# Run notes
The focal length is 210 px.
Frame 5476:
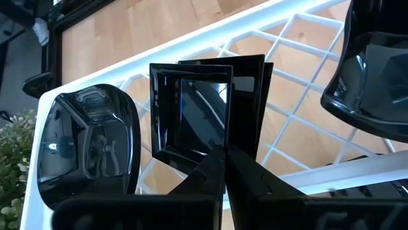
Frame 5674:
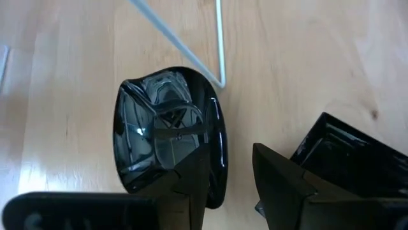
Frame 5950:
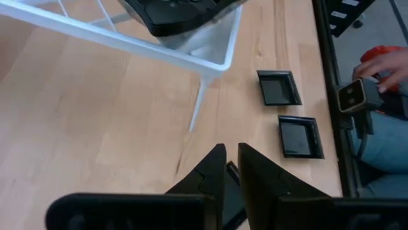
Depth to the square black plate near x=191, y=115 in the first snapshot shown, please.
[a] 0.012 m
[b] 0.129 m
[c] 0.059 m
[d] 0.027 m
[b]
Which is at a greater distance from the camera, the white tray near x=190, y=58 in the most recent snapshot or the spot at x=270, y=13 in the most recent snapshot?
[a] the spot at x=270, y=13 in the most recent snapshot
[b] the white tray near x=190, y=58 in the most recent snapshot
[a]
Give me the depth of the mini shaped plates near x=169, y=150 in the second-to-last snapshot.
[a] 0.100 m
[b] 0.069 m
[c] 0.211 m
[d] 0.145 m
[d]
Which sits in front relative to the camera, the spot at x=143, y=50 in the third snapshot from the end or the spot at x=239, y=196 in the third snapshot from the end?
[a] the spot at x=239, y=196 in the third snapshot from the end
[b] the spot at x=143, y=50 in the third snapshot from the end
[a]
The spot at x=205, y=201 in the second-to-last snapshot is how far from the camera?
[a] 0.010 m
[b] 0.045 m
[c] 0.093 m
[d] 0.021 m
[c]
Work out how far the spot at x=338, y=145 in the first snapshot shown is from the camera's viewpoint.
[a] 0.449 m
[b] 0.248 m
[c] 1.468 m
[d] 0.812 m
[b]
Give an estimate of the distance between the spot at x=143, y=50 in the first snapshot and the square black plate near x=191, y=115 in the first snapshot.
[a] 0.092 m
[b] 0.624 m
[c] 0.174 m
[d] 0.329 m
[d]
